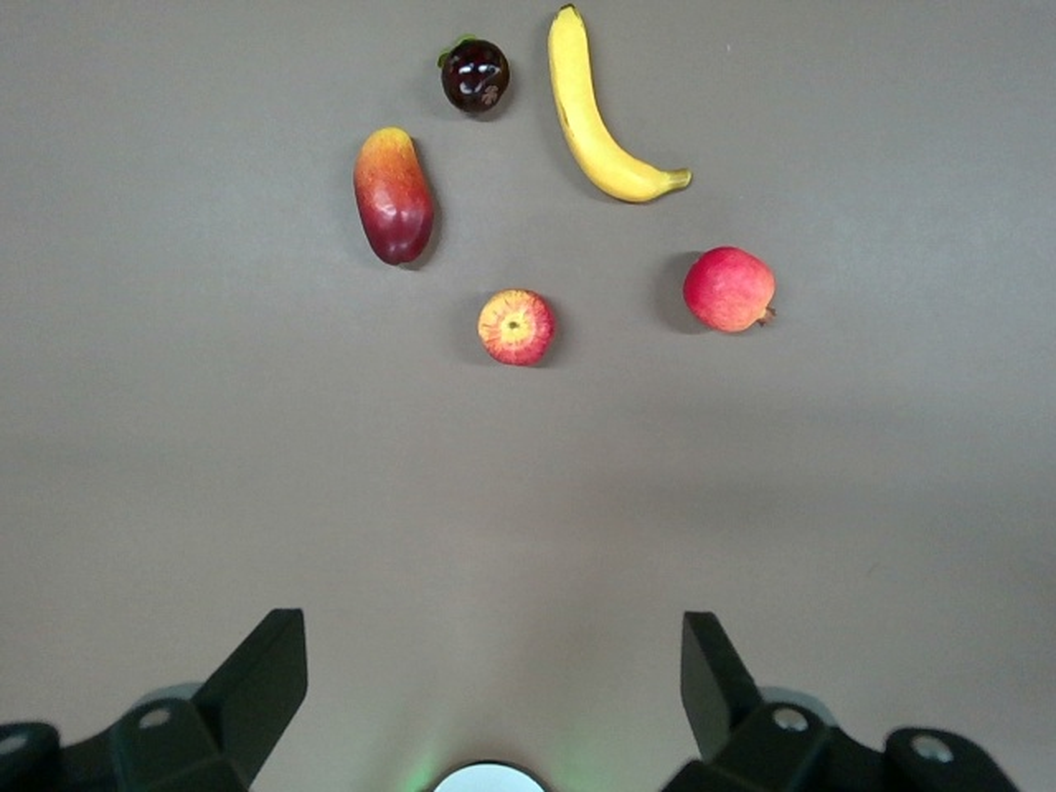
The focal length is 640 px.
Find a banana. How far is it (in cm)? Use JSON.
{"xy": [617, 174], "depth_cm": 57.7}
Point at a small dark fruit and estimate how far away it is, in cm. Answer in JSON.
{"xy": [474, 70], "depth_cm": 55.1}
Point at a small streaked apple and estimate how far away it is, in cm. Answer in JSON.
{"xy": [515, 325], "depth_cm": 57.0}
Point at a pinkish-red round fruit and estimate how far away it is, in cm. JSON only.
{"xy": [728, 289], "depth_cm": 55.6}
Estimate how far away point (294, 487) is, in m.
0.667
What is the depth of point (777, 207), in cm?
61.1
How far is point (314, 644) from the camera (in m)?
0.695
